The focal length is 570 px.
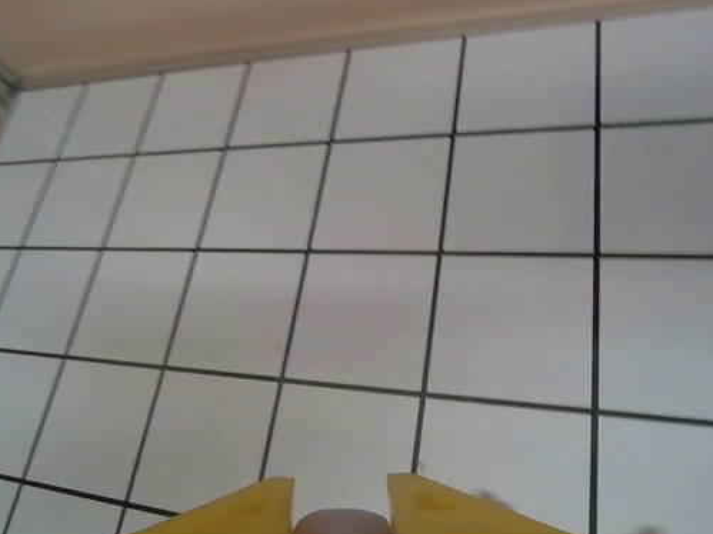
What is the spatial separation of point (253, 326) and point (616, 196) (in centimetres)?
26.4

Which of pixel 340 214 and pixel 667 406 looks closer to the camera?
pixel 667 406

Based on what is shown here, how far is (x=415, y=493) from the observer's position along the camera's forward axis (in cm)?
8.0

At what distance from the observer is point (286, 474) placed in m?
0.358

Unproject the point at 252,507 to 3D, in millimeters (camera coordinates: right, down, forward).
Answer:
(-15, 34, 76)

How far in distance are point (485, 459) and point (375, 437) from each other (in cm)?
6.8

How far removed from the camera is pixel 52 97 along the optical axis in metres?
0.612

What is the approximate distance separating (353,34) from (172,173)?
206 millimetres

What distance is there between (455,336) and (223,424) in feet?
0.561

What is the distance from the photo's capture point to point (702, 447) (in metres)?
0.303

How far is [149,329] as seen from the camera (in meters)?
0.440

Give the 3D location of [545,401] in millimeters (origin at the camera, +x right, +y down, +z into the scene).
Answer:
(112, 80, 335)

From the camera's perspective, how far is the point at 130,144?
54.0 centimetres

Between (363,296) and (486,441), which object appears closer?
(486,441)

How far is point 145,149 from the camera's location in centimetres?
53.1

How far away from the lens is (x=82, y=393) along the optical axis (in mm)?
431

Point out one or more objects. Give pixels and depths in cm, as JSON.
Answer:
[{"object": "white floor", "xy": [516, 321], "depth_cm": 36.1}]

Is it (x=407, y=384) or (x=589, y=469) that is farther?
(x=407, y=384)
